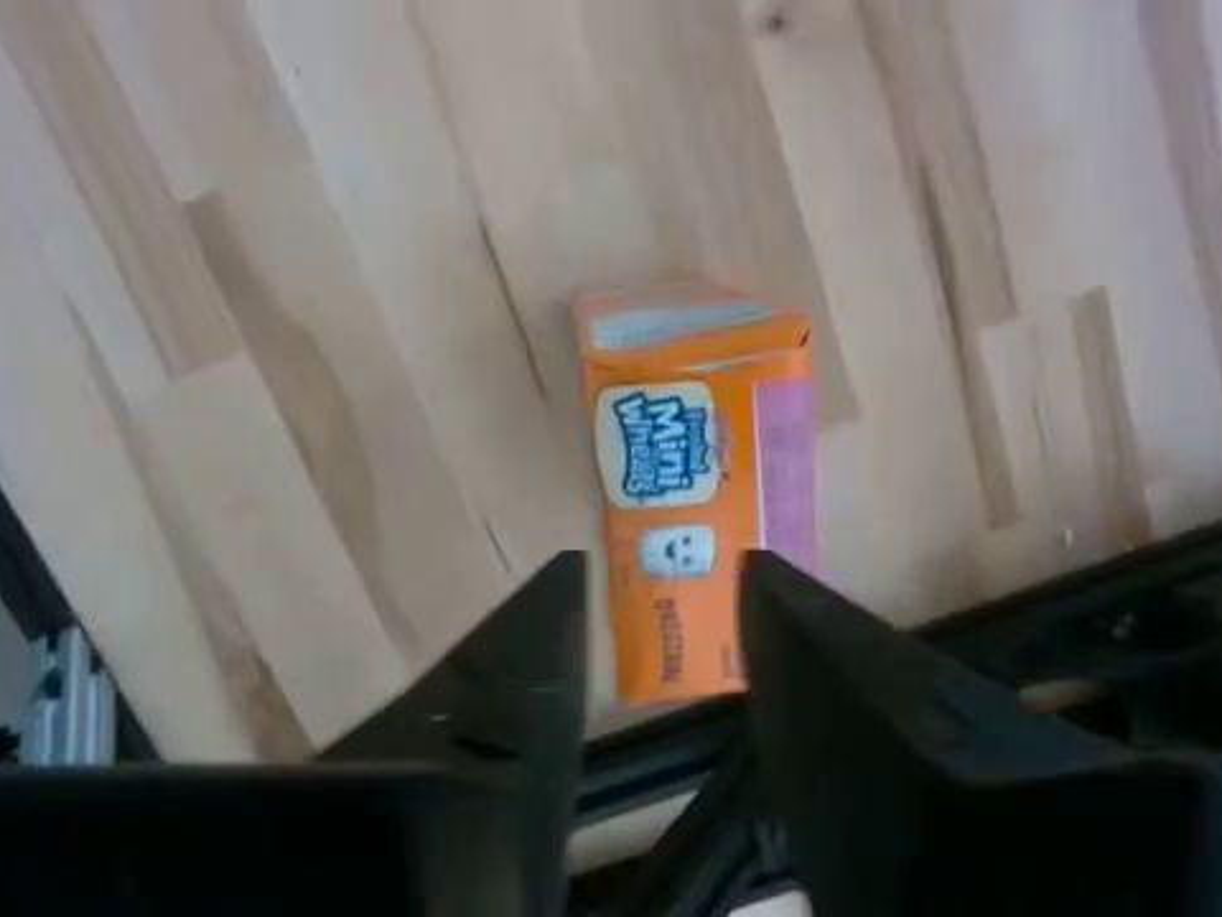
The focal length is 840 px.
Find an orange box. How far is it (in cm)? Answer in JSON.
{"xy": [701, 408], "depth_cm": 15.2}
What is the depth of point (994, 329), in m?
0.27
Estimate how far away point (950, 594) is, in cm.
29.8
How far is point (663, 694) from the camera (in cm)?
17.0
